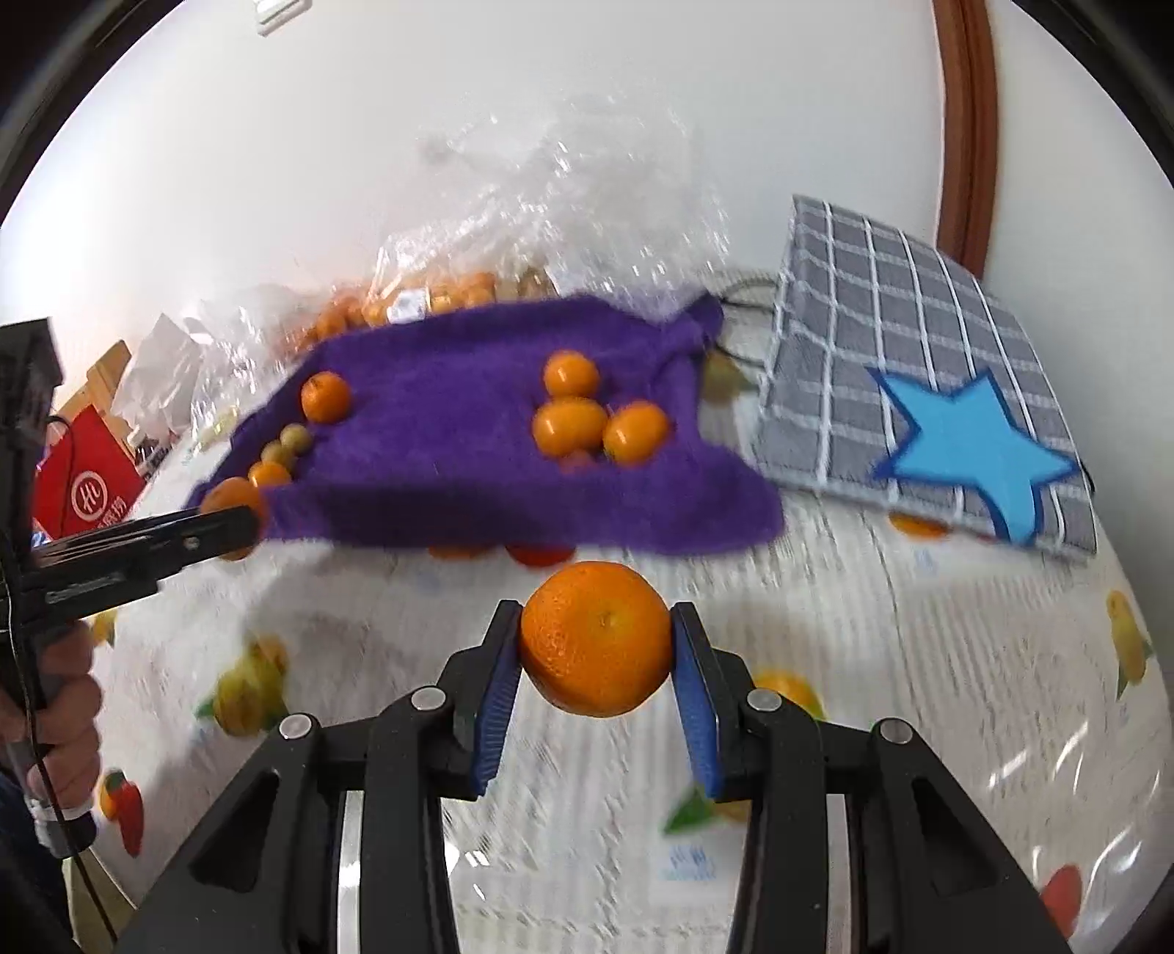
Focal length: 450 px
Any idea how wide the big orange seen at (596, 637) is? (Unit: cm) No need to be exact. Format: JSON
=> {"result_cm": 4}
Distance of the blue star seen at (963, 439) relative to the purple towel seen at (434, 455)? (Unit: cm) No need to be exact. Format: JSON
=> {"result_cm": 32}
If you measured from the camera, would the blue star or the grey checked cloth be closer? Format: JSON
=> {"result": "blue star"}
